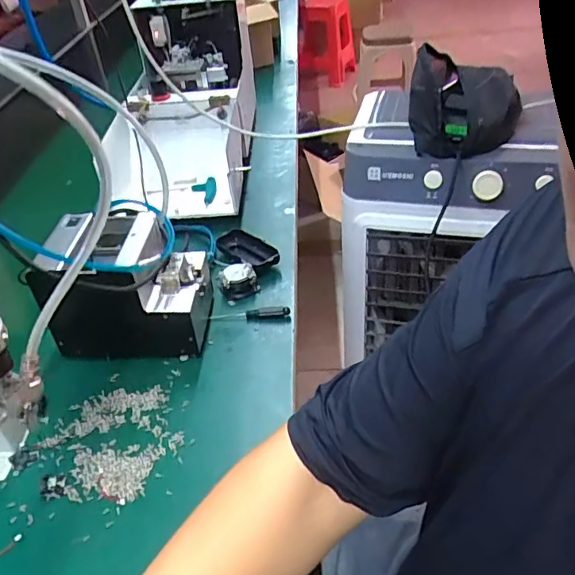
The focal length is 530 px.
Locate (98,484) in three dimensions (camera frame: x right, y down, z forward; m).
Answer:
(-0.196, 0.206, 0.556)

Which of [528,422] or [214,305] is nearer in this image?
[528,422]

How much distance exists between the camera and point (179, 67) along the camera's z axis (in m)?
1.00

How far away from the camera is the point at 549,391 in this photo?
25.9cm

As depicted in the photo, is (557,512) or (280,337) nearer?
(557,512)

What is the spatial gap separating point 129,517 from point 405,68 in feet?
8.42

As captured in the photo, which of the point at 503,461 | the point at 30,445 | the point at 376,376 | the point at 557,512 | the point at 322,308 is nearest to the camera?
the point at 557,512

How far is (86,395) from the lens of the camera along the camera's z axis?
2.126ft

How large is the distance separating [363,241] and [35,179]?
787mm

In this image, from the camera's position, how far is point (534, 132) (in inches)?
30.96

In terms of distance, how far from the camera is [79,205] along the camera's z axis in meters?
1.25

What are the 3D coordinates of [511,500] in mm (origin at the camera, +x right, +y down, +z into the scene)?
(113, 108, 270)

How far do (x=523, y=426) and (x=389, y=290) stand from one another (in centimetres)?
62.2

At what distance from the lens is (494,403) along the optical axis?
29.2cm

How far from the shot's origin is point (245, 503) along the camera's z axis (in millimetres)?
399

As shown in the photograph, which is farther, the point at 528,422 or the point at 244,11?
the point at 244,11

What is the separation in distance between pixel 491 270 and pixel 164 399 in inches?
17.20

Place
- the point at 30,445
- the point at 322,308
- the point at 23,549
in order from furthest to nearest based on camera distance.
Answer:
the point at 322,308 > the point at 30,445 > the point at 23,549

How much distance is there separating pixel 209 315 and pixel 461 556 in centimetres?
48.9

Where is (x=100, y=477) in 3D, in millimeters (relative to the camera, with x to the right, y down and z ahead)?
(-196, 200, 561)

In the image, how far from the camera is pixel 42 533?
1.700 feet

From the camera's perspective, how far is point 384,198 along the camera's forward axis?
77.8cm

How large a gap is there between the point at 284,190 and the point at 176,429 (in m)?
0.53
